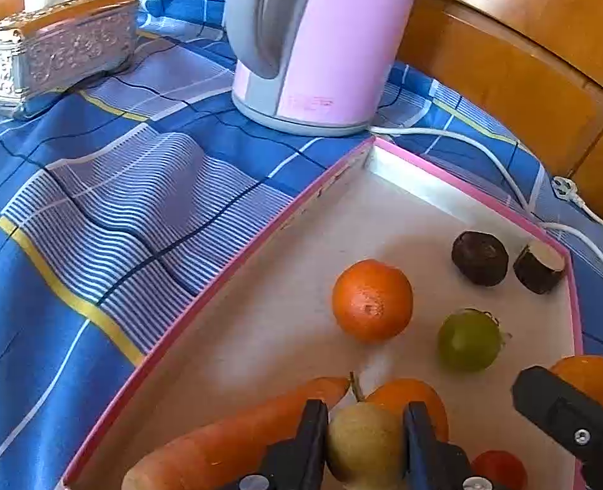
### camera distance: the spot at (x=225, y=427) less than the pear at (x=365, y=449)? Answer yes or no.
No

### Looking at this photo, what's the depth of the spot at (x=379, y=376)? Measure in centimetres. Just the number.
17.1

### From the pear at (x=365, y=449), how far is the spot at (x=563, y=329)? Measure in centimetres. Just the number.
19.5

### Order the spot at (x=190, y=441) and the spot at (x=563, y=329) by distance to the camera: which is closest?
spot at (x=190, y=441)

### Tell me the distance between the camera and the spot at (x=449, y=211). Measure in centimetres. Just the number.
29.1

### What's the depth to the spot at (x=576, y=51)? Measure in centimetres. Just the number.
34.1

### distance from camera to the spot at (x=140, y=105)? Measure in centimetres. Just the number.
32.8

